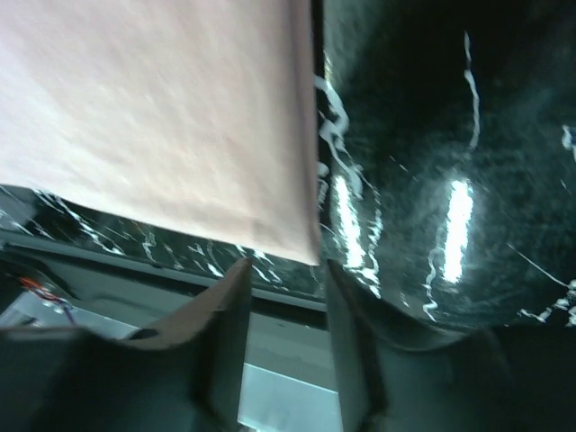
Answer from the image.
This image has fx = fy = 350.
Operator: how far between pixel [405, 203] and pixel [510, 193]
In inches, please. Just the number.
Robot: 1.4
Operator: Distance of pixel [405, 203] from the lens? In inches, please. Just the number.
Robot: 5.5
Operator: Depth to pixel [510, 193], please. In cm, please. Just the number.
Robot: 11.8
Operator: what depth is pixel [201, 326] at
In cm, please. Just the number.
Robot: 7.9
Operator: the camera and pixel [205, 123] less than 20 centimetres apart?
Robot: yes
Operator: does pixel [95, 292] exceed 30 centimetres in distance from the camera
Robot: yes
